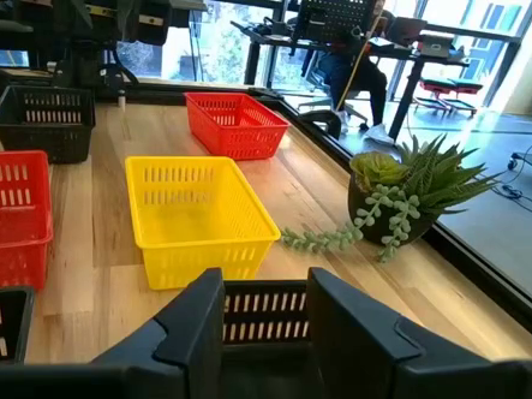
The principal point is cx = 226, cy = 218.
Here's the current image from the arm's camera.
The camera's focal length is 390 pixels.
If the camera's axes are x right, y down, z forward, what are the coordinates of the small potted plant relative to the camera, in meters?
0.170, -0.025, 0.389
